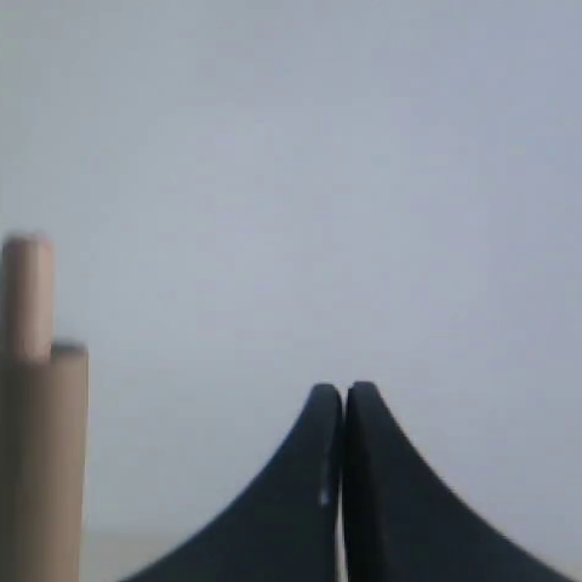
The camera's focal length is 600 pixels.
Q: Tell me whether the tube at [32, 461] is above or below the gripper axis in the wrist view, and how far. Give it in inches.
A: In the tool frame, the up-or-down offset from the tool line to the tube at [32, 461] is 4.7 inches down.
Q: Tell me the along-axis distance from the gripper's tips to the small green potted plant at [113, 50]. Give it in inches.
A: This photo doesn't show any small green potted plant.
